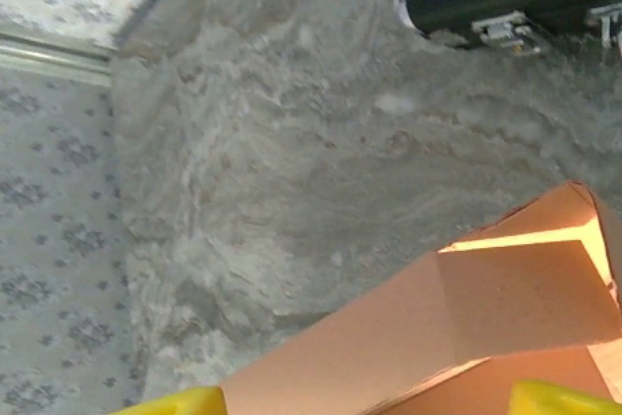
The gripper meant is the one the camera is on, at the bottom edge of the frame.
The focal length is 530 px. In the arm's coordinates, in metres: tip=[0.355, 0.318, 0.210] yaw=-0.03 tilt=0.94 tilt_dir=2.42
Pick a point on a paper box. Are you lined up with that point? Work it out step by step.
Paper box: at (439, 330)
Going straight down, the gripper lands at: (520, 366)
Error right in the picture ≈ -0.018 m
Error up in the picture ≈ 0.007 m
Picture right, in the arm's axes = (cos(yaw), sin(yaw)) = (cos(-0.03), sin(-0.03)) = (1.000, -0.030)
Picture up, in the arm's axes = (-sin(yaw), cos(yaw)) = (0.030, 1.000)
Move = error right × picture right + error up × picture up = -0.018 × (1.000, -0.030) + 0.007 × (0.030, 1.000) = (-0.018, 0.008) m
Goal = tip + move = (0.355, 0.318) + (-0.018, 0.008) = (0.337, 0.326) m
Distance to move = √((-0.018)² + 0.008²) = 0.01970 m
Lined up (within 0.02 m)? 0.01970 < 0.02, so yes
